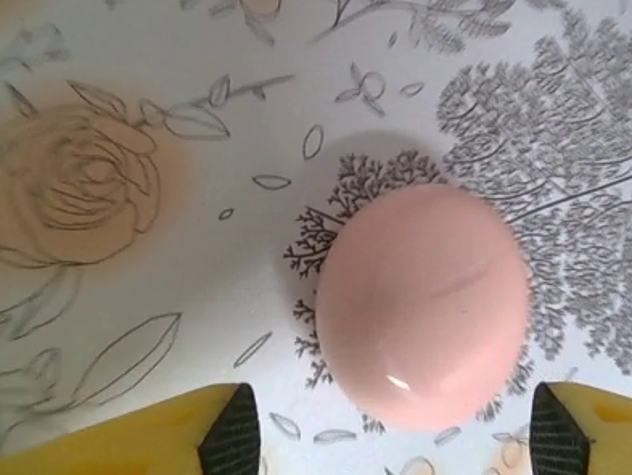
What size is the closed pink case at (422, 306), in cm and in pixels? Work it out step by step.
Real size ~ 4.8 cm
Edge pixels: (422, 184), (422, 430)
Size in the image = 430 - 184 = 246 px
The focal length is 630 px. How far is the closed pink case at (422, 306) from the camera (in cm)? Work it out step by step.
Depth = focal length * real size / size in the image = 630 * 4.8 / 246 = 12.3 cm
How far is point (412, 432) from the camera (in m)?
0.140
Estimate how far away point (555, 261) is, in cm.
17.1
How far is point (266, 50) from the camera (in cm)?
12.4
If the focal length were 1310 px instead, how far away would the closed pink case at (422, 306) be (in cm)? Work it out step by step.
Depth = focal length * real size / size in the image = 1310 * 4.8 / 246 = 25.6 cm
